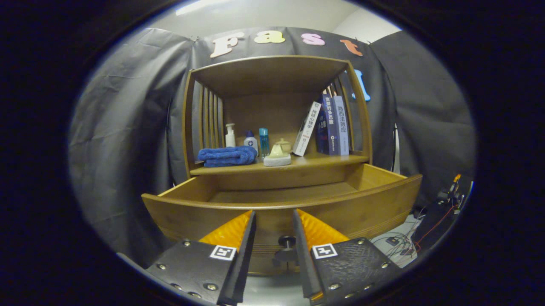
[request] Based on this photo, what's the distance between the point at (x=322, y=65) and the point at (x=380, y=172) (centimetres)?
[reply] roughly 42.6cm
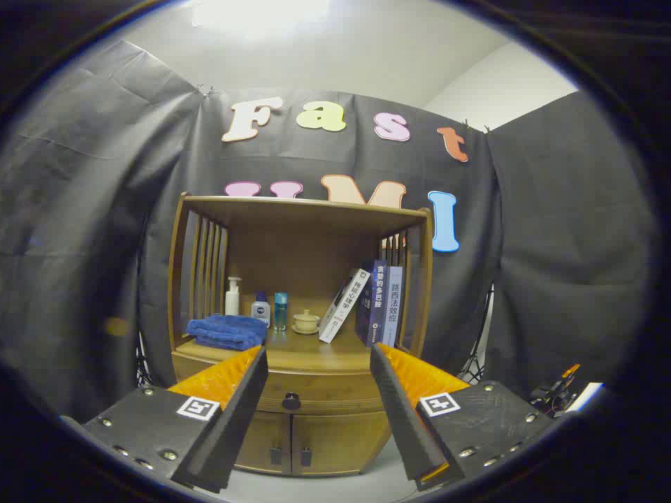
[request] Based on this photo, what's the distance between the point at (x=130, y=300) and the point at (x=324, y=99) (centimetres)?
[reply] roughly 138.8cm
